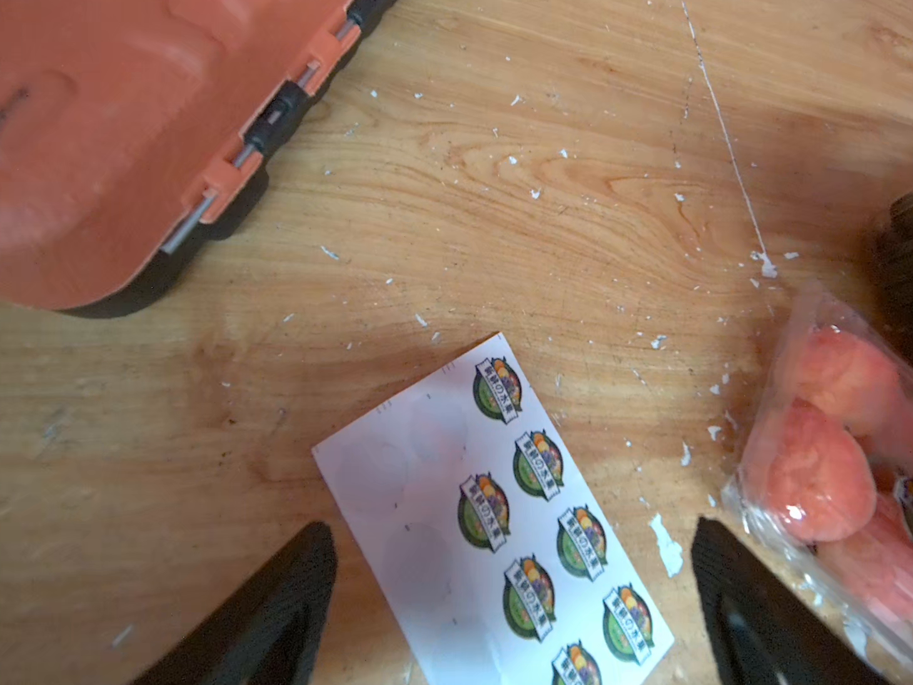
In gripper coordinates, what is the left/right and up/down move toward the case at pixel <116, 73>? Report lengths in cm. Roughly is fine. Move the gripper 9 centimetres to the left and 9 centimetres up.
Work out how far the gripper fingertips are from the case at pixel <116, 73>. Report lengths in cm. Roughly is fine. About 13 centimetres.
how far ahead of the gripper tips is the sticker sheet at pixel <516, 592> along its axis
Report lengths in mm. Still 20 millimetres.
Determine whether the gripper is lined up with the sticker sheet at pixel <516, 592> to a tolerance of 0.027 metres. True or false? False
